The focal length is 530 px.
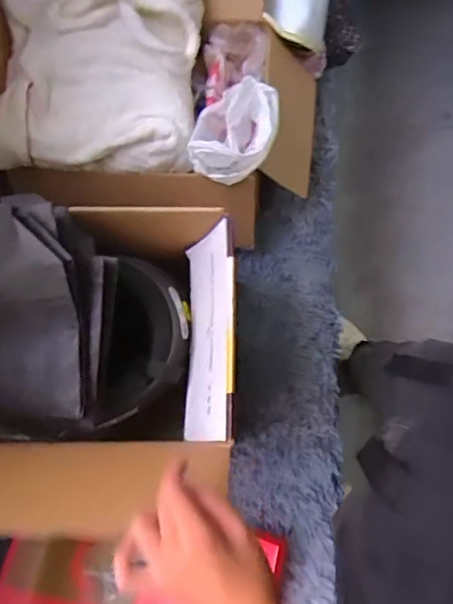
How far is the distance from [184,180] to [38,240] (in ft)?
0.935

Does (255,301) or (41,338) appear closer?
(41,338)

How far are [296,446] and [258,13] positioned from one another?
0.702 m

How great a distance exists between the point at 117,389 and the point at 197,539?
10.39 inches

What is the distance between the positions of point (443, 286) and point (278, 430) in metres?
0.898

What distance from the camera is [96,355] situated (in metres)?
0.596

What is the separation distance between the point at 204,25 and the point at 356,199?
2.626 feet

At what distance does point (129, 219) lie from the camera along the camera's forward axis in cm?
66.0

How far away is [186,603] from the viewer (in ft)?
1.287

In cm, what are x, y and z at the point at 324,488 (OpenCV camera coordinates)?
(15.0, 28.3, 81.3)

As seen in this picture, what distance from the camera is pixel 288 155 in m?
0.980

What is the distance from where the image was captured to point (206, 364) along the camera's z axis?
25.59 inches

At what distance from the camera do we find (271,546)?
714mm

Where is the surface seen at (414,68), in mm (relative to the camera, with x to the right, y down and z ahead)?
(558, -696, 1509)

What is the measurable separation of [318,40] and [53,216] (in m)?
0.637

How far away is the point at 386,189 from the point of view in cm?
152.6

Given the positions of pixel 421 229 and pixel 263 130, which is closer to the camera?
pixel 263 130

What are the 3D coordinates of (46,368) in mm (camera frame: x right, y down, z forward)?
(-195, 71, 584)

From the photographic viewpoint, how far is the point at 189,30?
0.775 metres

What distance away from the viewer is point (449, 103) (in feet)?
5.029

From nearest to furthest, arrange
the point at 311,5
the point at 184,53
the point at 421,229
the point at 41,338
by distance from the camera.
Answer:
the point at 41,338
the point at 184,53
the point at 311,5
the point at 421,229

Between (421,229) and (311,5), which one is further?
(421,229)

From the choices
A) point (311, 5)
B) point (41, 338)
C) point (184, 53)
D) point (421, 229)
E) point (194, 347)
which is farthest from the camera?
point (421, 229)
